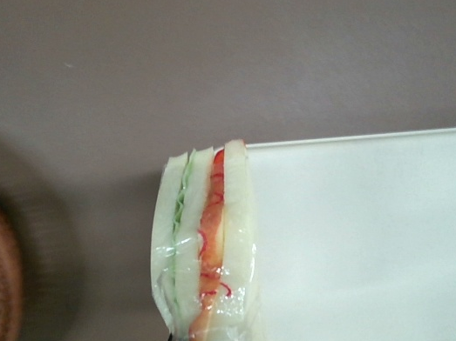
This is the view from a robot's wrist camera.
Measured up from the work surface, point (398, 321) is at 0 centimeters.
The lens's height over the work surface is 35 centimeters.
